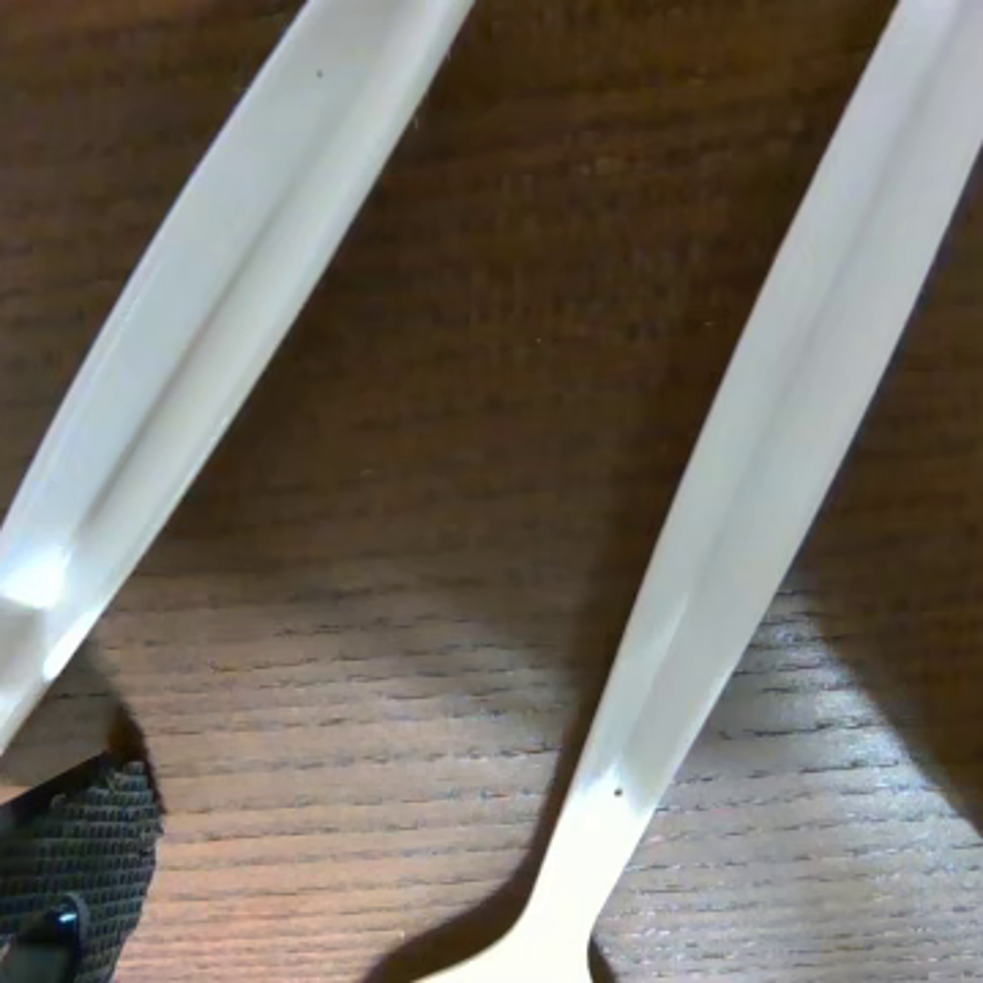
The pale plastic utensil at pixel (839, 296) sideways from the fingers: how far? right by 23mm
